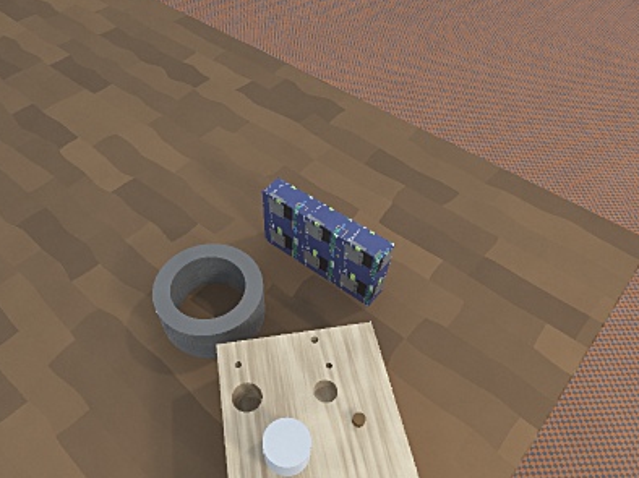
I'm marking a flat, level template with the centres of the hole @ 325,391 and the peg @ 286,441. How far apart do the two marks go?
Approximately 59 millimetres

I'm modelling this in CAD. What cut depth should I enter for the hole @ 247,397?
Approximately 33 millimetres

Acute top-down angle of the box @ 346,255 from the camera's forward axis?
Approximately 56°

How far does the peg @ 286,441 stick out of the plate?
Approximately 26 millimetres

